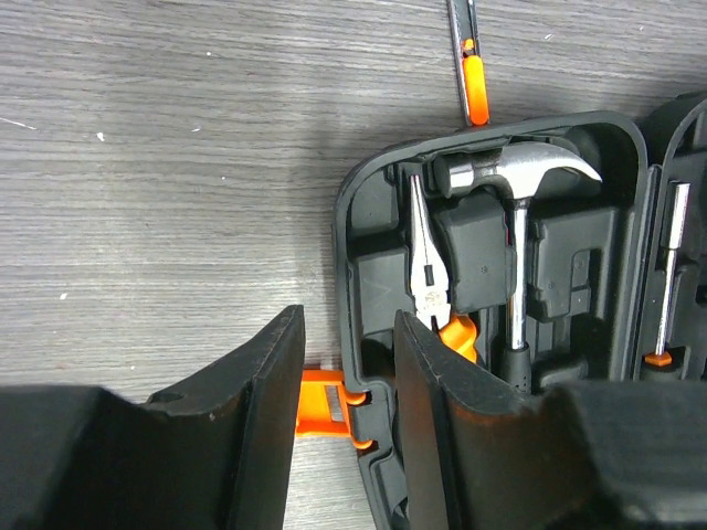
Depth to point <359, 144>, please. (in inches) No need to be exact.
8
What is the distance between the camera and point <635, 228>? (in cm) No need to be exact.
20
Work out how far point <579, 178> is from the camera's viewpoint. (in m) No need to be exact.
0.20
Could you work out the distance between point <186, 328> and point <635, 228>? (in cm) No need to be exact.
22
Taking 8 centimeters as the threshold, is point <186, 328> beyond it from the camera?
yes
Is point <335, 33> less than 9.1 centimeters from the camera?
no
